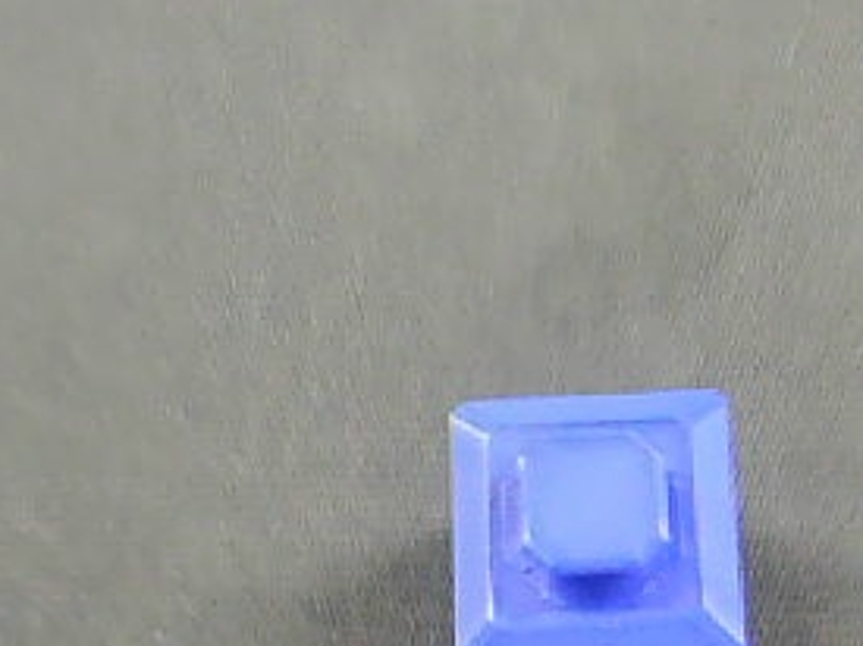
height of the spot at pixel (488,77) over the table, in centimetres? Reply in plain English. Its height is 0.0 centimetres.
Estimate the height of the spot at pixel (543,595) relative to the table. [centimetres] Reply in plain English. Its height is 7.3 centimetres.
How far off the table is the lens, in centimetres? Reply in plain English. The camera is at 31.5 centimetres.
